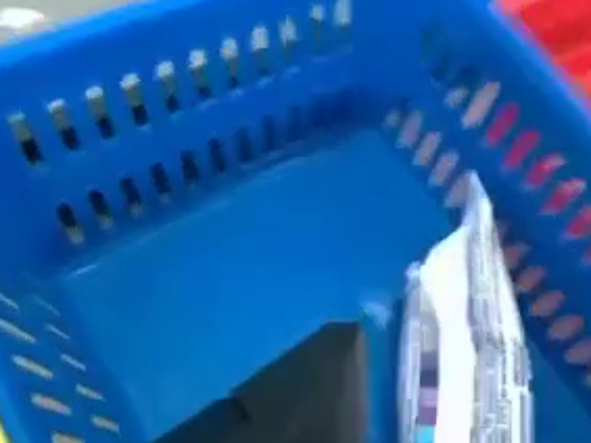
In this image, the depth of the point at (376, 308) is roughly 16.4 centimeters.
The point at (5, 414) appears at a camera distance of 9.8 centimeters.
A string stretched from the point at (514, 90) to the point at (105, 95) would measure 8.3 centimeters.
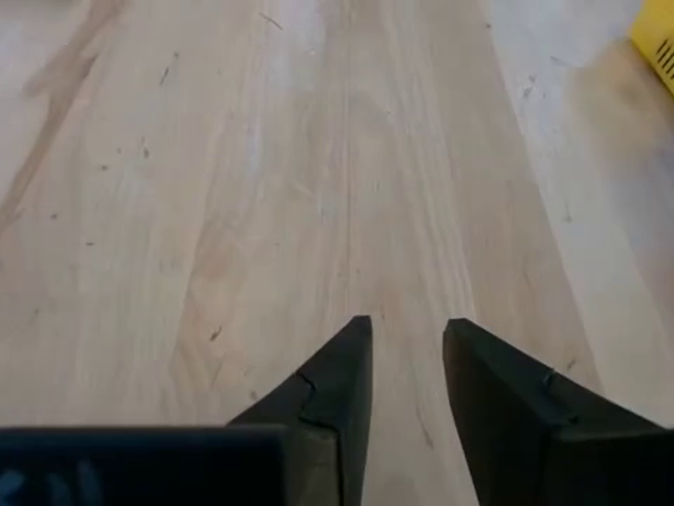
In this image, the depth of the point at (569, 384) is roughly 6.9 centimeters.
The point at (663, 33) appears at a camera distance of 32.9 centimeters.
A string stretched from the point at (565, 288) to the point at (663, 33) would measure 28.3 centimeters.
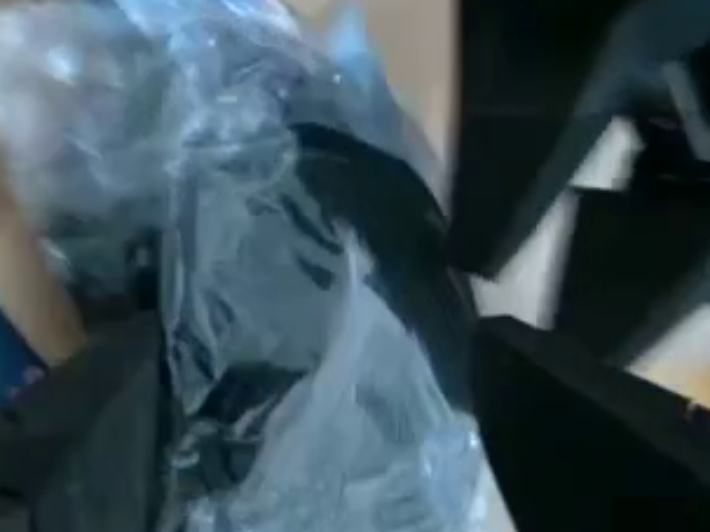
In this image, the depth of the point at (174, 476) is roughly 10.3 centimeters.
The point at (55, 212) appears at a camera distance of 11.1 centimeters.
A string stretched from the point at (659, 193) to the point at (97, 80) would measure 14.8 centimeters.
